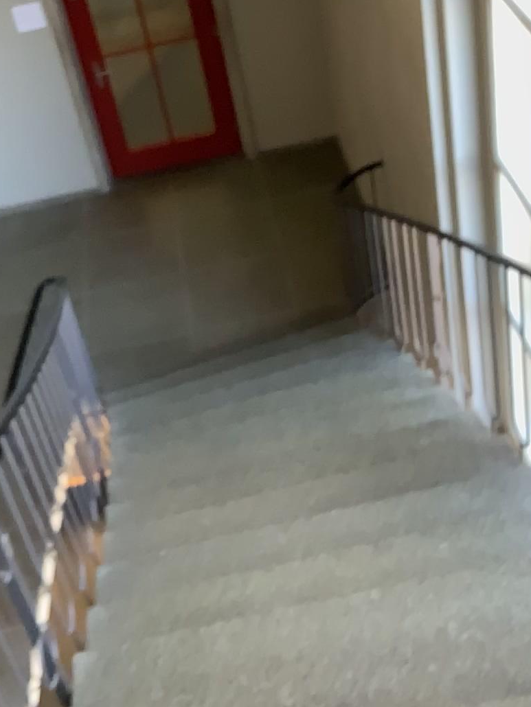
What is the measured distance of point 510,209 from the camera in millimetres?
4632

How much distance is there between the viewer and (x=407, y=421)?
491cm

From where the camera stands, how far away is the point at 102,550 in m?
4.14

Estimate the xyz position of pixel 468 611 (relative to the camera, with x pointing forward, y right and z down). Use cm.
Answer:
(323, 56, 71)

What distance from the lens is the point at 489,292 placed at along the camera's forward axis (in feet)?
15.0

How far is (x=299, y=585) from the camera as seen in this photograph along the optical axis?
3.60 m

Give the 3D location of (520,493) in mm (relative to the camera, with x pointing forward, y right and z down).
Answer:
(3952, 868, 471)

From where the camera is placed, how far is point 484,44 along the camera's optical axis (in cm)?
463

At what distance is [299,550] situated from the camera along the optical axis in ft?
12.7

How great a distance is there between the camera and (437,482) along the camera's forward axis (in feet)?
13.7

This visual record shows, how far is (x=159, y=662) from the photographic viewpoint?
329 centimetres
